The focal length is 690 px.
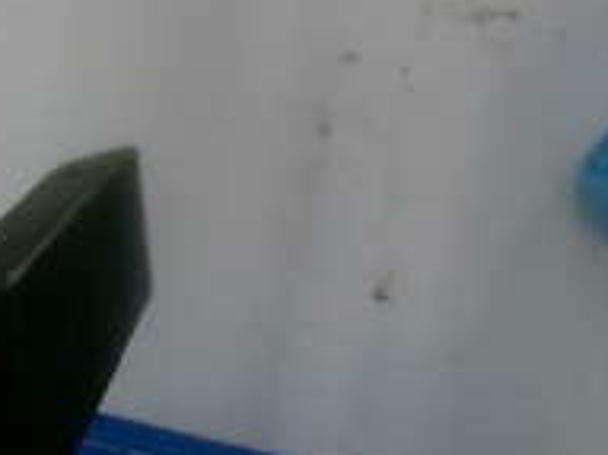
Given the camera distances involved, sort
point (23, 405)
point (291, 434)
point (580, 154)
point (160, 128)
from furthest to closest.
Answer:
1. point (291, 434)
2. point (160, 128)
3. point (580, 154)
4. point (23, 405)

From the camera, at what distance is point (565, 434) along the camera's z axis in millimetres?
304

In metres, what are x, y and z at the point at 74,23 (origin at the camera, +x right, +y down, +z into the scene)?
(-0.099, -0.089, 0.295)

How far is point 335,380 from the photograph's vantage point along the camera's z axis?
12.30 inches

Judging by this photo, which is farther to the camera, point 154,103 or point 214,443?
point 214,443

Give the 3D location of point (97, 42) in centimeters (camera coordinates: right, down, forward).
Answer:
(-9.0, -8.0, 29.5)

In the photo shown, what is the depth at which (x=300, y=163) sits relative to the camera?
294 mm

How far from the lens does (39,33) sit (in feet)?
0.98

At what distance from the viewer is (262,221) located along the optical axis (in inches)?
11.89

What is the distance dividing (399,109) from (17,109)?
169 millimetres

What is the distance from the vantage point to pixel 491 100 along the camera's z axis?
0.28 m

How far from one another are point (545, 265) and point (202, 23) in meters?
0.18

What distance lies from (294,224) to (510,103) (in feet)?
0.34

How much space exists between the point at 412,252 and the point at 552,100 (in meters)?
0.09

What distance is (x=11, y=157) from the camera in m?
0.31

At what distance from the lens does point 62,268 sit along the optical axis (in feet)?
0.26

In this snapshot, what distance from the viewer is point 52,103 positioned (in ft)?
1.00

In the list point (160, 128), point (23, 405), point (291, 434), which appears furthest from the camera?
point (291, 434)

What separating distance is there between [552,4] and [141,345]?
0.758ft

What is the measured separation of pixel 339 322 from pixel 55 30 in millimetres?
178

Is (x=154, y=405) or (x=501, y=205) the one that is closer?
(x=501, y=205)

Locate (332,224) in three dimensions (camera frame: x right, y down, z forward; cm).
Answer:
(1.3, -0.2, 29.8)

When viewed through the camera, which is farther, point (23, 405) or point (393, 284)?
point (393, 284)
